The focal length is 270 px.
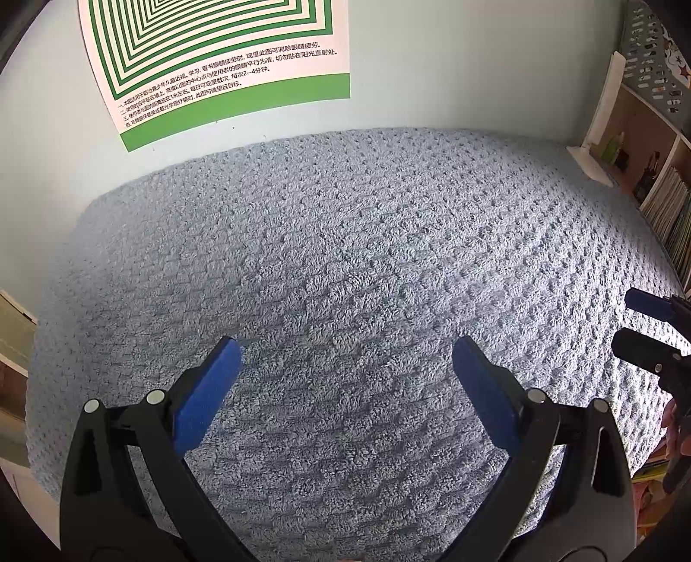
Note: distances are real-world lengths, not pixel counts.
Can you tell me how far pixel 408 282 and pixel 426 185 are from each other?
176 mm

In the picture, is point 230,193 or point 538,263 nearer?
point 538,263

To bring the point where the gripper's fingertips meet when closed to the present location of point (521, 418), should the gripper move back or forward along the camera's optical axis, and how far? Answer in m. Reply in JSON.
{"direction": "back", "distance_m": 0.072}

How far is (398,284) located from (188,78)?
1.597 feet

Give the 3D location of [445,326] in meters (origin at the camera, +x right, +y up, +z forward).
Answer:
(0.095, -0.051, 0.240)

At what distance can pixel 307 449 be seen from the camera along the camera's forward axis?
0.18 meters

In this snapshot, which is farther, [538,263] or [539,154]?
[539,154]

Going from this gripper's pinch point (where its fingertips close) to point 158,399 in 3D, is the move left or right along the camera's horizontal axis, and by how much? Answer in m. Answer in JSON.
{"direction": "left", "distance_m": 0.060}

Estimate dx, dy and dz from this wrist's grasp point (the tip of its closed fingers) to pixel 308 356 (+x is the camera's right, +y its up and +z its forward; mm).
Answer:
(-34, -39, 97)

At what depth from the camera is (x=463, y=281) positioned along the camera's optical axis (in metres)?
0.27

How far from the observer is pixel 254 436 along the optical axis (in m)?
0.18

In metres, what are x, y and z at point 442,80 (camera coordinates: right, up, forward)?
(0.181, 0.365, 0.384)

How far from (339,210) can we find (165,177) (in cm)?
38.9

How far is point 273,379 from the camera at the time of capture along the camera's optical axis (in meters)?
0.21

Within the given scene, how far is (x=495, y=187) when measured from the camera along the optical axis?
366mm

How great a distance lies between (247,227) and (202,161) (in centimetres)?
25.5

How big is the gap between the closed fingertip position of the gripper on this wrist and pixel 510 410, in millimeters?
85

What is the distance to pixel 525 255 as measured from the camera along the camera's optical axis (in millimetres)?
286

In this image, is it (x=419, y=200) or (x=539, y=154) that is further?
(x=539, y=154)

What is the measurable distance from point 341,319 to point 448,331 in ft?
0.34

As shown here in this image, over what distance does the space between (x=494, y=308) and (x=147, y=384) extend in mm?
375

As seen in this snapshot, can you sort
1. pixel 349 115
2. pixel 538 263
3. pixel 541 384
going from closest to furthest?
pixel 541 384, pixel 538 263, pixel 349 115

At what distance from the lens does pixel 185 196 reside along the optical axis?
376 mm

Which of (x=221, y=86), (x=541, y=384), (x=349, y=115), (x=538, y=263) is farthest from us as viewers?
(x=349, y=115)

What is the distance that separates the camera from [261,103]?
15.39 inches

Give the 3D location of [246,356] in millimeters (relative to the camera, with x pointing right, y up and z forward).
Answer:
(-93, -78, 226)

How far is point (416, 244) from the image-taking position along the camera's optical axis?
301mm
